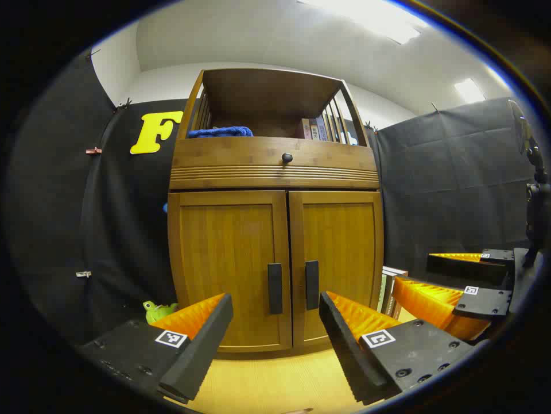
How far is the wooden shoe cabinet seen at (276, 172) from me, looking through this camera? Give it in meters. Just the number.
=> 0.437
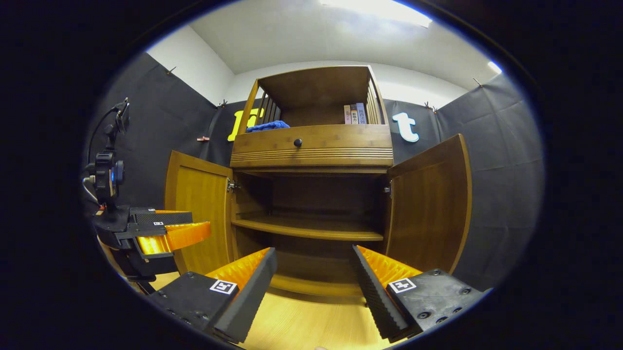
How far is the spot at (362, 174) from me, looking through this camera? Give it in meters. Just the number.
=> 0.476
